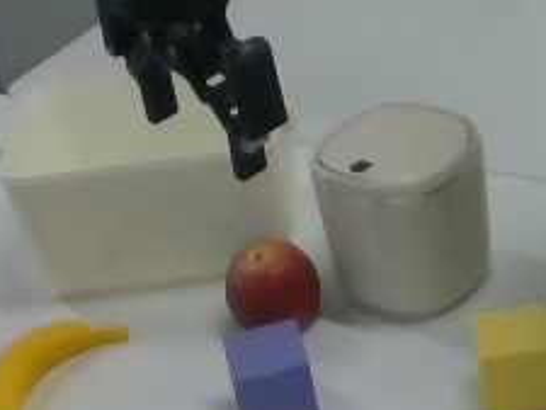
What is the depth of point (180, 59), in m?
0.873
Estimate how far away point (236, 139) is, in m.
0.898
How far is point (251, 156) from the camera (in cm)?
90.3
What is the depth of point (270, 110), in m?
0.881
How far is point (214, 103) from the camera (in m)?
0.880
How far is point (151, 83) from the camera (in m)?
0.953
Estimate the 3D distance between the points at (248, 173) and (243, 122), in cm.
5.1
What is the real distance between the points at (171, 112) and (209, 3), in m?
0.145
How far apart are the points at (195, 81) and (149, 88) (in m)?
0.088
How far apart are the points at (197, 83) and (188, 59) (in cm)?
1.5
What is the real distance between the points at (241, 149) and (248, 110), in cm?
4.8
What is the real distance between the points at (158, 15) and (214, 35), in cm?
3.7
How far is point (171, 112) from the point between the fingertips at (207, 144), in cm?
4.4
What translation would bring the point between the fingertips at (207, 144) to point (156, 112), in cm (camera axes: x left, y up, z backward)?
3.6, 2.2, -1.6
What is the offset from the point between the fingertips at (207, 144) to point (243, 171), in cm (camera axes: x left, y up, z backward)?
-2.8, -1.9, 3.7
